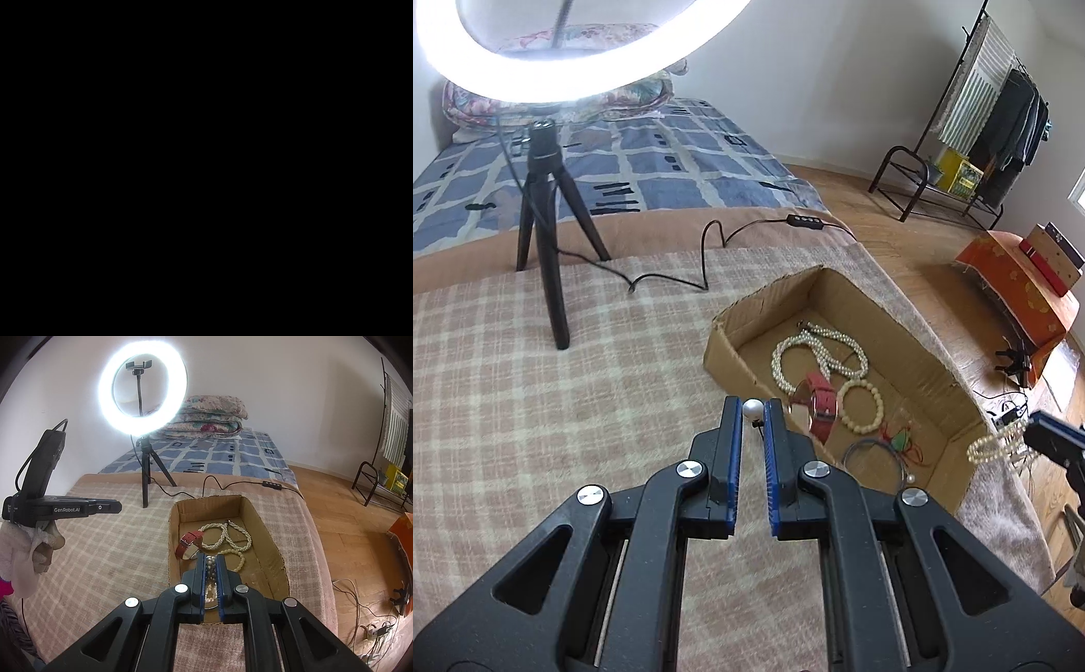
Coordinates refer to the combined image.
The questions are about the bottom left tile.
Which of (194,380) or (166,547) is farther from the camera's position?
(194,380)

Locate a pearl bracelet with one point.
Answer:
[211, 569]

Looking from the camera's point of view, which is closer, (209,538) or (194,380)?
(209,538)

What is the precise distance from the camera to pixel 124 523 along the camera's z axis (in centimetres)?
38.8

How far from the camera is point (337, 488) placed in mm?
1186

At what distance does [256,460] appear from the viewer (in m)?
0.754

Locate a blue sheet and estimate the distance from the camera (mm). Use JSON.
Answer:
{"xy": [207, 455], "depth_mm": 798}

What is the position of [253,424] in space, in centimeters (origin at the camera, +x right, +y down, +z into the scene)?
(45.2, -88.3, 132.4)

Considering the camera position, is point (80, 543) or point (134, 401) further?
point (134, 401)

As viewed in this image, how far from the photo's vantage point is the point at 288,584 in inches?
7.69

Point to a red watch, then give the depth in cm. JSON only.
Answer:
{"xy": [188, 543], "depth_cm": 27.1}

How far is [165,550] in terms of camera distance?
1.070ft

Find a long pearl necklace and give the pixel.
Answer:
[227, 536]

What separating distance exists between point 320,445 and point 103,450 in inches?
75.28

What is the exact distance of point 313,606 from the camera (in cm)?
20.7

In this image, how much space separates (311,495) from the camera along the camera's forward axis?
42.29 inches

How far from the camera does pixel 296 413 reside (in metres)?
1.123

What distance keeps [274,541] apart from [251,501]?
6.00 inches

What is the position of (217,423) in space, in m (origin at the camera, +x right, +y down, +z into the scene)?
(0.070, -0.648, 0.981)

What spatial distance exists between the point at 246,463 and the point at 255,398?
0.988 meters

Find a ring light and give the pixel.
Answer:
(142, 387)

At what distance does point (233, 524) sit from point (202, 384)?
58.31 inches
